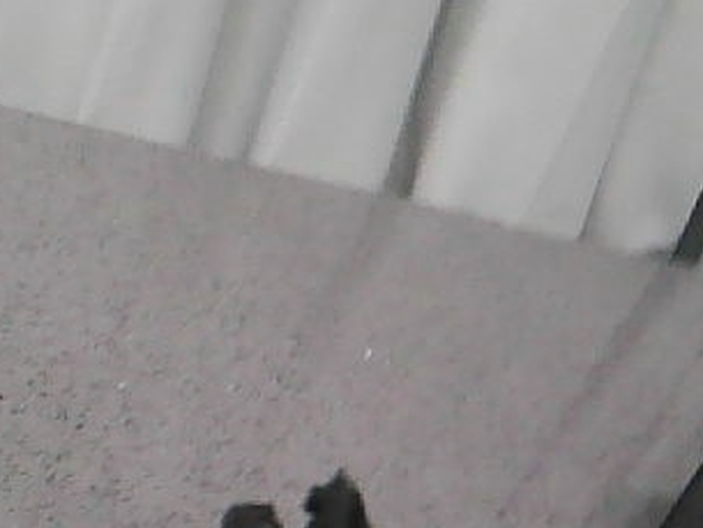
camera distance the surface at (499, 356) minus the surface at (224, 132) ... -10.8 cm
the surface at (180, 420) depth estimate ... 45.4 cm
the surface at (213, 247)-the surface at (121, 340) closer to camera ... The surface at (121, 340)
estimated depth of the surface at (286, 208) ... 66.1 cm
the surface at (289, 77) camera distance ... 68.1 cm
